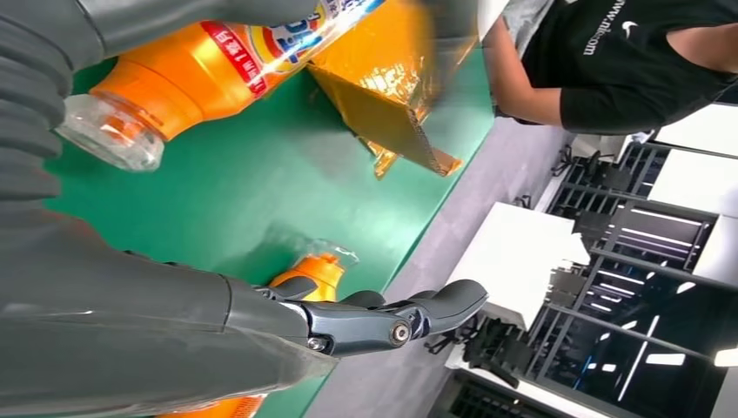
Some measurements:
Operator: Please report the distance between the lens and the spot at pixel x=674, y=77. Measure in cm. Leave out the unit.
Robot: 75.8
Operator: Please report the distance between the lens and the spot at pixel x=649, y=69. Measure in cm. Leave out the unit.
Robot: 76.8
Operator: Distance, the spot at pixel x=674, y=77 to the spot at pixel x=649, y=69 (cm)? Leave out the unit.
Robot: 5.0
